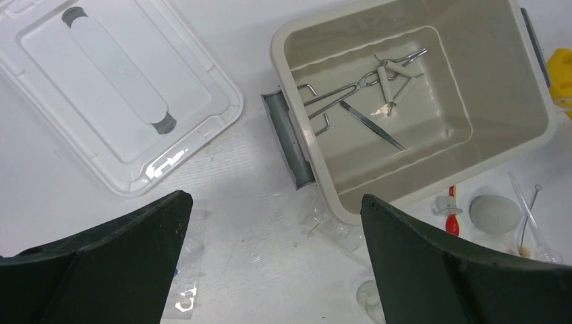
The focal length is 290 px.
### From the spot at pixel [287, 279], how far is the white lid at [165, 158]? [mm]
242 mm

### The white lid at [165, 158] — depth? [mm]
396 mm

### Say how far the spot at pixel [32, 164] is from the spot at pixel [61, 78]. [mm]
117 mm

